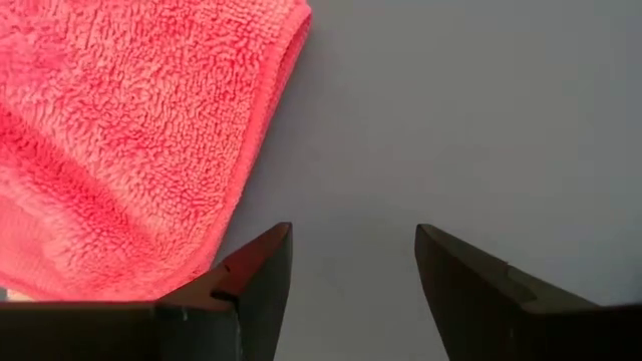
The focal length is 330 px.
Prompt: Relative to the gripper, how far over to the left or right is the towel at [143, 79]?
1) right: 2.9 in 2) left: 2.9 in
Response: 2)

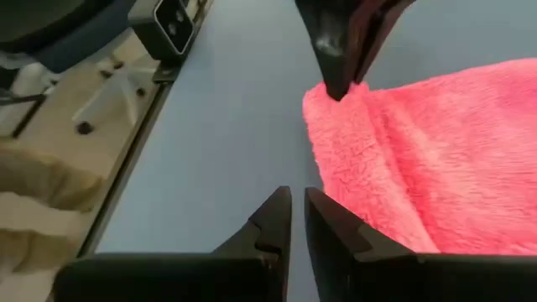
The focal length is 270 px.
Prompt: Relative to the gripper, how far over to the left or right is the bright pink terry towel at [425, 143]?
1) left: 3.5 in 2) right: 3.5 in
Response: 2)

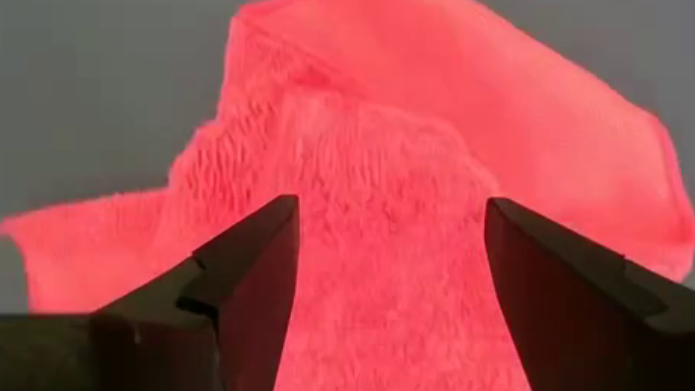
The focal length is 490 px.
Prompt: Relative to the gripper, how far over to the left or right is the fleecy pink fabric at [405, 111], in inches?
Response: Right: 0.5 in

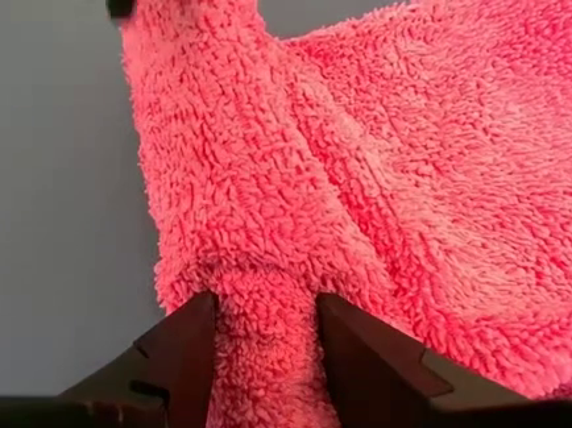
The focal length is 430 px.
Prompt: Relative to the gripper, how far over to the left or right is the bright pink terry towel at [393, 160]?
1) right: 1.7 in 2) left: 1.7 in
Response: 1)

